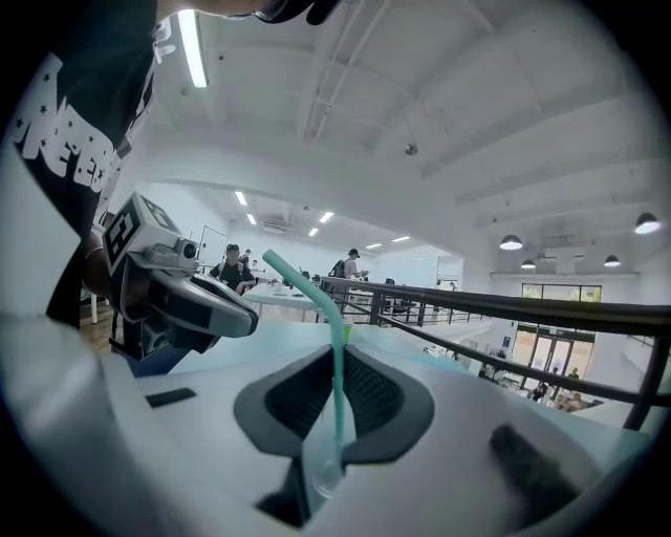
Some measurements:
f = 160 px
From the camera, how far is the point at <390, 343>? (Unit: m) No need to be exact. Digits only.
0.7

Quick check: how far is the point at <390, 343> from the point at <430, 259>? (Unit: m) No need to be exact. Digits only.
5.1

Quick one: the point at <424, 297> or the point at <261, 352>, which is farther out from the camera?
point at <424, 297>

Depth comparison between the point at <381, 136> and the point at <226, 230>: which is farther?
point at <226, 230>

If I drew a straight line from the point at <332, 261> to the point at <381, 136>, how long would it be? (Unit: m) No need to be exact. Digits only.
3.9

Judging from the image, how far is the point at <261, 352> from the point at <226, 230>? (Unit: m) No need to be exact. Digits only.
5.9

